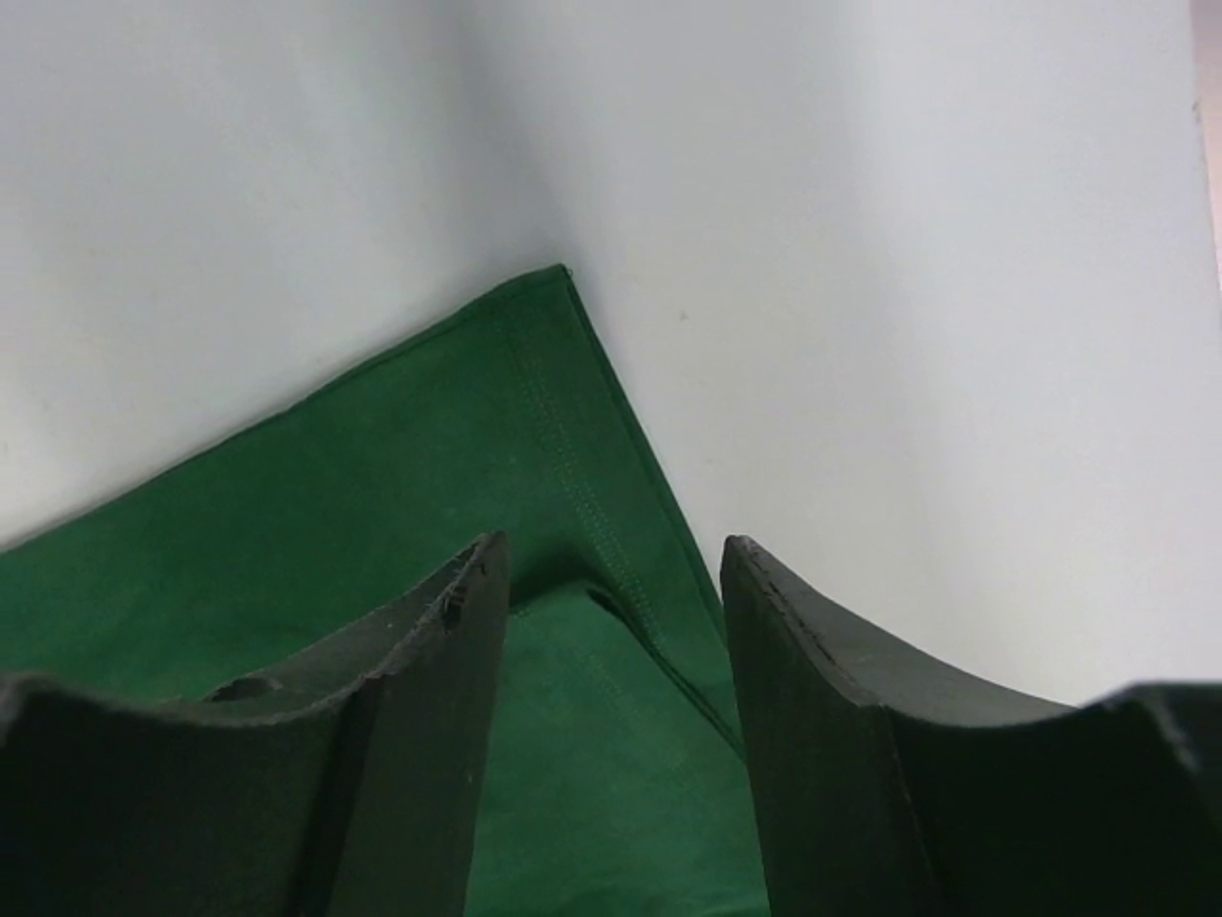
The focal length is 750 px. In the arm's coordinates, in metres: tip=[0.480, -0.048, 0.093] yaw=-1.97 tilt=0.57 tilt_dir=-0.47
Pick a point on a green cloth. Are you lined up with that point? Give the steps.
Green cloth: pixel (493, 421)
Going straight down, the gripper lands at: (612, 447)
Offset right in the image ~ -0.033 m
Offset up in the image ~ 0.009 m
Image right, in the arm's axes = (cos(yaw), sin(yaw)) = (cos(-1.97), sin(-1.97)) = (-0.389, -0.921)
Image up, in the arm's axes = (-sin(yaw), cos(yaw)) = (0.921, -0.389)
Move = offset right * image right + offset up * image up = -0.033 * (-0.389, -0.921) + 0.009 * (0.921, -0.389) = (0.021, 0.027) m
New position = tip + move = (0.480, -0.048) + (0.021, 0.027) = (0.501, -0.021) m
Length of the move = sqrt(0.021**2 + 0.027**2) = 0.034 m
Lined up (within 0.02 m)? 0.034 >= 0.02, so no
